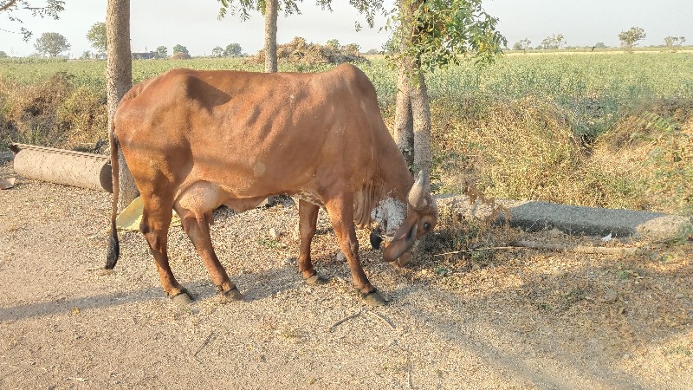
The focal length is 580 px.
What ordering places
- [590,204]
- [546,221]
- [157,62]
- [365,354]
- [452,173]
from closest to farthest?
[365,354], [546,221], [590,204], [452,173], [157,62]

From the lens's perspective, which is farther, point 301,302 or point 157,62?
point 157,62

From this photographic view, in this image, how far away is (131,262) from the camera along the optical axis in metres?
6.30

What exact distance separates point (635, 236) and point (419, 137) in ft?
8.40

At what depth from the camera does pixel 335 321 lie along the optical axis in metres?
4.91

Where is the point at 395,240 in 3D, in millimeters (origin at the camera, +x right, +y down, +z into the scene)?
(452, 420, 5395)

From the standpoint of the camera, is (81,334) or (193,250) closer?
(81,334)

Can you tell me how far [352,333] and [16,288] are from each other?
11.0ft

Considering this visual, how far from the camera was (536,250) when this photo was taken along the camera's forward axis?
19.6ft

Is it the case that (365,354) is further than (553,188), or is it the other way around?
(553,188)

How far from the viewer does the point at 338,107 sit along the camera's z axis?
5238 mm

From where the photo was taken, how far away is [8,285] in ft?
18.6

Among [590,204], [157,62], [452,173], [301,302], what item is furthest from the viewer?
[157,62]

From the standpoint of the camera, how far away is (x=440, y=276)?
5695mm

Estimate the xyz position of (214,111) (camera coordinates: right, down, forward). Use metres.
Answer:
(-1.15, -0.73, 5.08)

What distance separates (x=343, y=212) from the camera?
17.2 feet

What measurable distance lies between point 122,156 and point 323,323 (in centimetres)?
466

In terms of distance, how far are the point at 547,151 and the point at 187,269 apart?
562 centimetres

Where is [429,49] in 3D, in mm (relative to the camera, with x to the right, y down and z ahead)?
(818, -1435, 5773)

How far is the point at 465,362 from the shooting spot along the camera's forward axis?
4234mm

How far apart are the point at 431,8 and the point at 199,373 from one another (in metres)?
3.78

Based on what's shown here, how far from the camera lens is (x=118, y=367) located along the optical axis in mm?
4227

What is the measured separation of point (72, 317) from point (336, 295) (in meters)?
2.31
